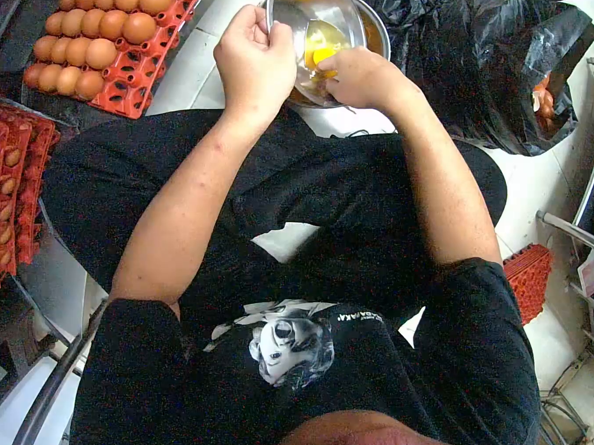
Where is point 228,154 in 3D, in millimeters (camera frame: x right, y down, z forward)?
(-67, -68, 258)

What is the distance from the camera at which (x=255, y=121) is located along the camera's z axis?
252mm

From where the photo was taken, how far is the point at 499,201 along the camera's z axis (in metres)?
0.366

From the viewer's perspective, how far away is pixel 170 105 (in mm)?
470

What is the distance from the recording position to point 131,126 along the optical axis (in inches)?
11.79

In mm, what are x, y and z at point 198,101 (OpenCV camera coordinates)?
(-202, -253, 495)

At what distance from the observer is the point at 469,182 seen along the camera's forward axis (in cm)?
29.2

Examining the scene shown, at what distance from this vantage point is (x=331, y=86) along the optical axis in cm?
34.3

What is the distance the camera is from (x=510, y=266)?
645mm

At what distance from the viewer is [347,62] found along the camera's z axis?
0.299 m

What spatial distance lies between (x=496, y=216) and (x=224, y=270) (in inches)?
19.43

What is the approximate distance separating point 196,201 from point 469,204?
0.318 meters

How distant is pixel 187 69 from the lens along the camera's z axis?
0.453 metres

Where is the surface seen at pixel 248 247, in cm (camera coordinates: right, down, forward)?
(-9.2, 4.8, 51.3)
